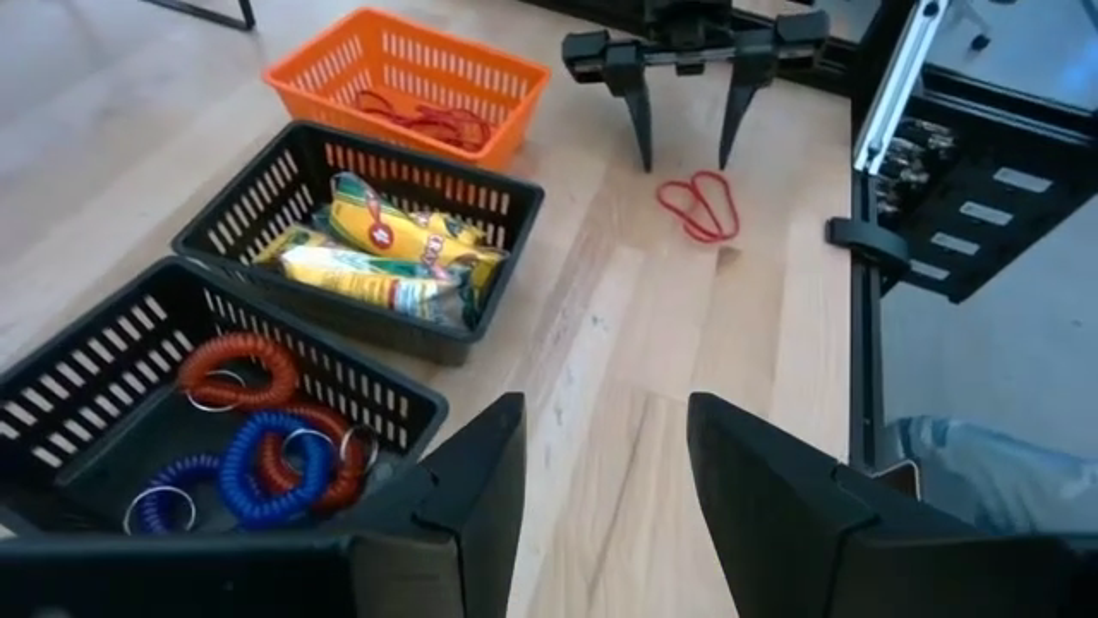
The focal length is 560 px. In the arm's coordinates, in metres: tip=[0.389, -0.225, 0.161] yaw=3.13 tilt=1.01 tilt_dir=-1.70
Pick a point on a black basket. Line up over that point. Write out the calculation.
Black basket: pixel (280, 189)
Where the gripper would land: (505, 585)
Offset right in the image: about -0.143 m
Offset up in the image: about 0.196 m
Image right, in the arm's axes = (cos(yaw), sin(yaw)) = (cos(3.13), sin(3.13)) = (-1.000, 0.012)
Image up, in the arm's axes = (-sin(yaw), cos(yaw)) = (-0.012, -1.000)
Move = offset right * image right + offset up * image up = -0.143 * (-1.000, 0.012) + 0.196 * (-0.012, -1.000) = (0.141, -0.198) m
New position = tip + move = (0.389, -0.225) + (0.141, -0.198) = (0.530, -0.423) m
Length of the move = sqrt(0.141^2 + (-0.198)^2) = 0.243 m
Lined up before the move (within 0.02 m)? 0.243 >= 0.02, so no
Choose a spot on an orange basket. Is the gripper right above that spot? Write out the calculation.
Orange basket: pixel (380, 62)
Where the gripper would land: (505, 585)
Offset right in the image: about -0.118 m
Offset up in the image: about 0.353 m
Image right, in the arm's axes = (cos(yaw), sin(yaw)) = (cos(3.13), sin(3.13)) = (-1.000, 0.012)
Image up, in the arm's axes = (-sin(yaw), cos(yaw)) = (-0.012, -1.000)
Move = offset right * image right + offset up * image up = -0.118 * (-1.000, 0.012) + 0.353 * (-0.012, -1.000) = (0.114, -0.354) m
New position = tip + move = (0.389, -0.225) + (0.114, -0.354) = (0.503, -0.579) m
Length of the move = sqrt(0.114^2 + (-0.354)^2) = 0.372 m
Lined up (within 0.02 m)? 0.372 >= 0.02, so no
